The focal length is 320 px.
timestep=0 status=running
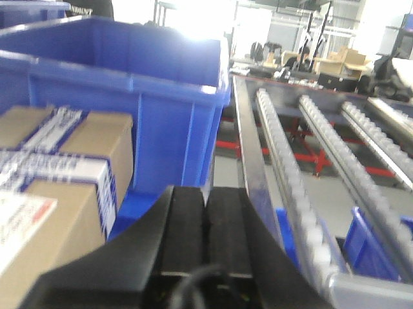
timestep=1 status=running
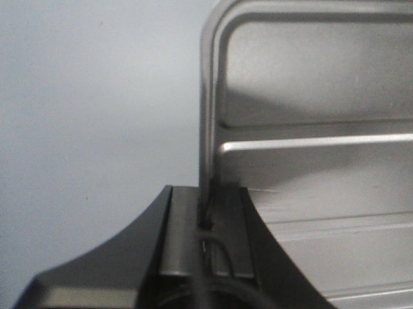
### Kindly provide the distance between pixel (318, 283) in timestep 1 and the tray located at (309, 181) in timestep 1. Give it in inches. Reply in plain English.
The 3D distance between pixel (318, 283) in timestep 1 and the tray located at (309, 181) in timestep 1 comes to 2.8 in.

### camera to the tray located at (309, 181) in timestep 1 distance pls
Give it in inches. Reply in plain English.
The estimated depth of the tray located at (309, 181) in timestep 1 from the camera is 5.2 in.

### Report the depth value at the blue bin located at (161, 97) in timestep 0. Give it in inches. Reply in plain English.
The blue bin located at (161, 97) in timestep 0 is at a depth of 15.3 in.

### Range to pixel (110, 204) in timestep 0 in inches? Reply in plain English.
The range from the camera to pixel (110, 204) in timestep 0 is 13.6 in.

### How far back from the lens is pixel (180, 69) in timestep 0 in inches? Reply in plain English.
In camera coordinates, pixel (180, 69) in timestep 0 has a depth of 32.7 in.

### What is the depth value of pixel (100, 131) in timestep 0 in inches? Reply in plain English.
Pixel (100, 131) in timestep 0 is at a depth of 14.4 in.

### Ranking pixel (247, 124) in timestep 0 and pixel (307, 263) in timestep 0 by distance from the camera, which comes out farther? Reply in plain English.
Between pixel (247, 124) in timestep 0 and pixel (307, 263) in timestep 0, the object deeper in the scene is pixel (247, 124) in timestep 0.

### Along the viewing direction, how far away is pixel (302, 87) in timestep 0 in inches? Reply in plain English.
From the lens, pixel (302, 87) in timestep 0 is about 40.2 in away.

